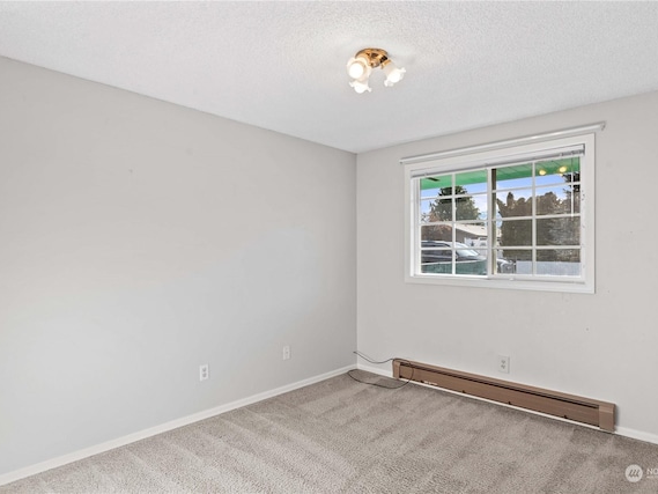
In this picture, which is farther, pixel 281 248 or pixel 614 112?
pixel 281 248

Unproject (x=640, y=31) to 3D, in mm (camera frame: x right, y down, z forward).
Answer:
(1536, -1062, 1973)

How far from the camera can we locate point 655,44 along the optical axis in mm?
2089

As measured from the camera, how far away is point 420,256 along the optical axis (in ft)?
13.6

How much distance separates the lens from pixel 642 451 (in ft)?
8.47

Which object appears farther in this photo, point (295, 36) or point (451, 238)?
point (451, 238)

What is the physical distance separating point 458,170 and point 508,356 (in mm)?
1729

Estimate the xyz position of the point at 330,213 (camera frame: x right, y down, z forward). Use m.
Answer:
(0.02, -0.35, 4.29)

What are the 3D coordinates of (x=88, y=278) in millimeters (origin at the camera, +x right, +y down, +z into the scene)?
(-1537, 200, 2669)

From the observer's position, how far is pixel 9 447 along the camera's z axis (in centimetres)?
237

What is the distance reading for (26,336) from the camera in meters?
2.44

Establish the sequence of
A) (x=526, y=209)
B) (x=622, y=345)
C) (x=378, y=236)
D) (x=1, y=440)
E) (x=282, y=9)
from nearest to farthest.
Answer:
(x=282, y=9) < (x=1, y=440) < (x=622, y=345) < (x=526, y=209) < (x=378, y=236)

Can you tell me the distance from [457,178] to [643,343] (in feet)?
6.43

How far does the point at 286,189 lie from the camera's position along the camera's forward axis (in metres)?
3.86

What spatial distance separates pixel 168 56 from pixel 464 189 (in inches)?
106

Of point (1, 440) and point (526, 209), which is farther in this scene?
point (526, 209)

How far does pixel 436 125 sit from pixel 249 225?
1836mm

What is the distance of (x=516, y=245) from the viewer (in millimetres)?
3460

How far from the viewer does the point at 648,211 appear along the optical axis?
2.73 meters

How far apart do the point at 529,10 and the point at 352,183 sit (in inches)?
110

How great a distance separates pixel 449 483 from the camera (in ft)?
7.50

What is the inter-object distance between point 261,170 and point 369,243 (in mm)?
1458

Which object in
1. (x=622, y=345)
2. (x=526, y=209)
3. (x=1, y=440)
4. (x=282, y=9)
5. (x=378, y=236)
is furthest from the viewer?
(x=378, y=236)
